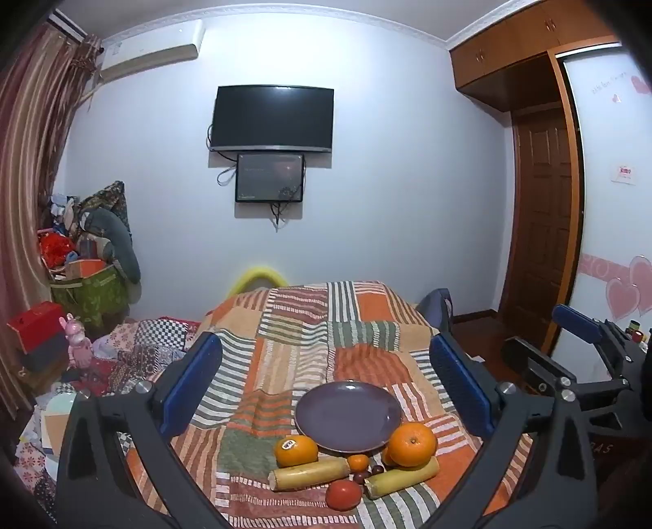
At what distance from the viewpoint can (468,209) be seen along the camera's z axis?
1.760 m

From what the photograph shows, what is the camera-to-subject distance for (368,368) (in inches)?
21.27

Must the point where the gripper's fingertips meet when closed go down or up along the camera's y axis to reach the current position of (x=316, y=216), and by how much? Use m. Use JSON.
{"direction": "up", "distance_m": 0.321}

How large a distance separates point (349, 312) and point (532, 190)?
2002 millimetres

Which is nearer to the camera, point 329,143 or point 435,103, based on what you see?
point 329,143

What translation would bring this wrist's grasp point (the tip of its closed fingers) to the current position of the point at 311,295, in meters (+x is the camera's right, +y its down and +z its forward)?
(-0.054, 0.078, 0.731)

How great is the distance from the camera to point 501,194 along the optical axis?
5.950ft

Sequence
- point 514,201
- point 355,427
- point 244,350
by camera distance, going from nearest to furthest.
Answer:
point 355,427, point 244,350, point 514,201

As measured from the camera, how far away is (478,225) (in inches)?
71.61

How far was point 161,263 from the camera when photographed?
1.374m

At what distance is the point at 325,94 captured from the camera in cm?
128.9

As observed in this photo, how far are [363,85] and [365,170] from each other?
0.627 meters

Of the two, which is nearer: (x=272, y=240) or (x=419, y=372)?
(x=419, y=372)

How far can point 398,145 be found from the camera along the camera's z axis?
1.529 m

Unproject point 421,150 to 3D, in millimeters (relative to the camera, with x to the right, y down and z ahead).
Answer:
(674, -797, 1569)

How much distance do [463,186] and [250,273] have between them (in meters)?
1.693

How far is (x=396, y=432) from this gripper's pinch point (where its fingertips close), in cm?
26.8

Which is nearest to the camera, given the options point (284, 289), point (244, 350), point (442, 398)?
point (442, 398)

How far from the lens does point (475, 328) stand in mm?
1896

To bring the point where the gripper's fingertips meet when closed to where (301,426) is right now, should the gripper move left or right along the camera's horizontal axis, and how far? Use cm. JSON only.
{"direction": "left", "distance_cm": 4.3}

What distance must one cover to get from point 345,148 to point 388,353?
128.3 centimetres

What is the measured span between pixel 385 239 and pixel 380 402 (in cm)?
133.8

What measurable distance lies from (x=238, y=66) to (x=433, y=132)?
1.445 meters

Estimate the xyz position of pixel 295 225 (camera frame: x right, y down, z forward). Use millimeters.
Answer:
(-195, -229, 1515)

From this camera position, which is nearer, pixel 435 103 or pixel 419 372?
pixel 419 372

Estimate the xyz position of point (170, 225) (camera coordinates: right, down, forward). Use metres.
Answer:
(-0.981, -0.232, 1.340)

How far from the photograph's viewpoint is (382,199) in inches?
62.70
